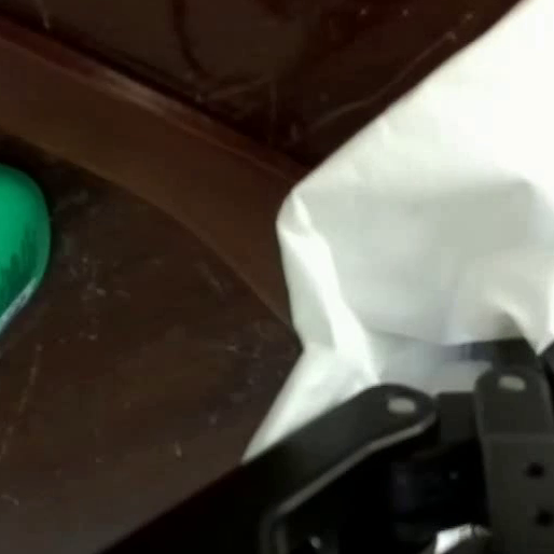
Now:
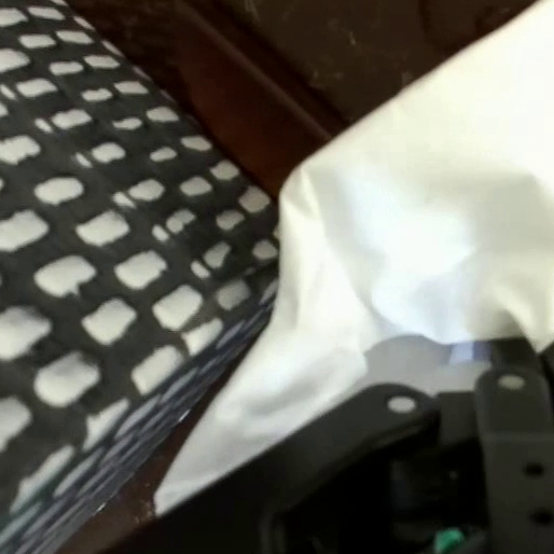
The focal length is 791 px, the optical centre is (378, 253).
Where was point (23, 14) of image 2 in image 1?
out of view
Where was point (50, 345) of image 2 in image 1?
moved
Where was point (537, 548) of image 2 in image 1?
on the gripper
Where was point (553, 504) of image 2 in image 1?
on the gripper
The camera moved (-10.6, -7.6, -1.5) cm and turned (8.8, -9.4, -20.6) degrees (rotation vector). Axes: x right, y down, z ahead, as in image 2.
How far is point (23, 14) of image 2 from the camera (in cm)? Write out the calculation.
Same point in image 1: out of view, so can't triangulate
Depth ≈ 16.9 cm
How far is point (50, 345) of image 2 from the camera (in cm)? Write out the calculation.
Same point in image 1: it moved, so can't triangulate
Depth ≈ 10.1 cm
